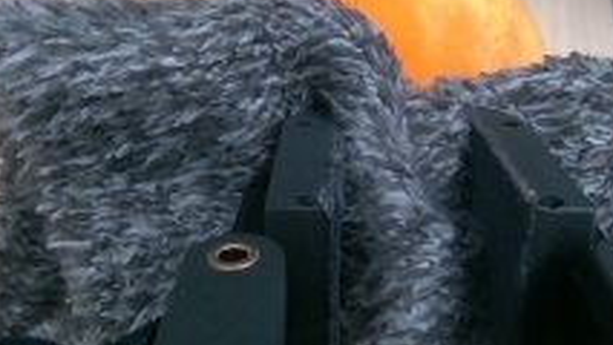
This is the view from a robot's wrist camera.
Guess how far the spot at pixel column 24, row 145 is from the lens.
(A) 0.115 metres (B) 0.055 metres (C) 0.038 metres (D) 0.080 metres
D
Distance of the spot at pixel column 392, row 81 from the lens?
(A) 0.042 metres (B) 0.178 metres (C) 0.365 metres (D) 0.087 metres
D
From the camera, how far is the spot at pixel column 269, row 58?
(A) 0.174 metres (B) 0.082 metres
B
